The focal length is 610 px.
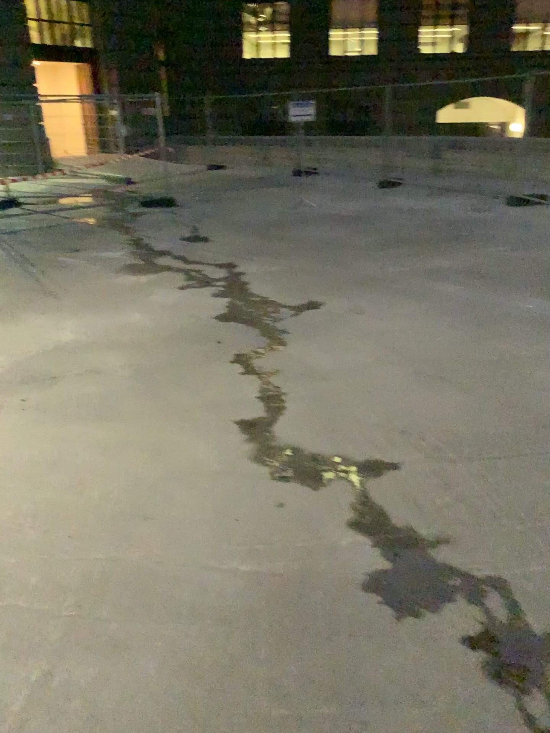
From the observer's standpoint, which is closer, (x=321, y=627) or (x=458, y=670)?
(x=458, y=670)

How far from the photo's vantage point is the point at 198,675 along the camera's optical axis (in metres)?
1.71

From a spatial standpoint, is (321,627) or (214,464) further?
(214,464)

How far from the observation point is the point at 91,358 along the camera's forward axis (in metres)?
4.09

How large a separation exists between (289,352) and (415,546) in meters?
2.09

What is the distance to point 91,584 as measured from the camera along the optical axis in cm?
205

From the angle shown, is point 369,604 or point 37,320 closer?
point 369,604

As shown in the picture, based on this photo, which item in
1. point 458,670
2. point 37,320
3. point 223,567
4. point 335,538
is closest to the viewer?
point 458,670

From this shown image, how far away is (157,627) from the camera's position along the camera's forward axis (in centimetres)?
188

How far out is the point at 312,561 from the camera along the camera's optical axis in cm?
214

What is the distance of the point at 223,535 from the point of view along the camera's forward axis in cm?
230

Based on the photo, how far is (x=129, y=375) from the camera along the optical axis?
3801 millimetres

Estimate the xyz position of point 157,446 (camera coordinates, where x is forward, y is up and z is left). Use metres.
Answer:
(2.94, -0.43, 0.56)

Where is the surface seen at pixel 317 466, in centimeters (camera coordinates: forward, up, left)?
(275, -49, -20)

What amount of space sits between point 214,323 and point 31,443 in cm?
203

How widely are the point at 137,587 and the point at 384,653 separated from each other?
826 millimetres

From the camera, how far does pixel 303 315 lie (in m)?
4.97

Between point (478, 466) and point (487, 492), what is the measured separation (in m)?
0.20

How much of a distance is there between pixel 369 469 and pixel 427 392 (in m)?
0.93

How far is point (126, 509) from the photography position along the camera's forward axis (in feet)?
8.07

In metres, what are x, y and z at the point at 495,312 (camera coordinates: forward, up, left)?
(4.93, 0.38, -1.79)

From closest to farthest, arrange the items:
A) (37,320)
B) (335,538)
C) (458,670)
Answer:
(458,670)
(335,538)
(37,320)

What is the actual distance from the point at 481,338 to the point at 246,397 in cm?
187
